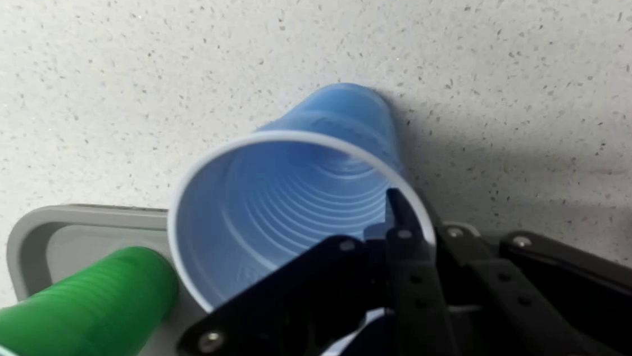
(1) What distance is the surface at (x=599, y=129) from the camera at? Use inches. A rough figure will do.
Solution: 8
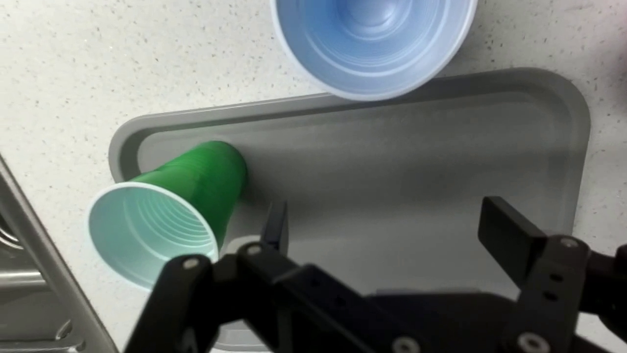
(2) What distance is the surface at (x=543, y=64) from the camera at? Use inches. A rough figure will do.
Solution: 11
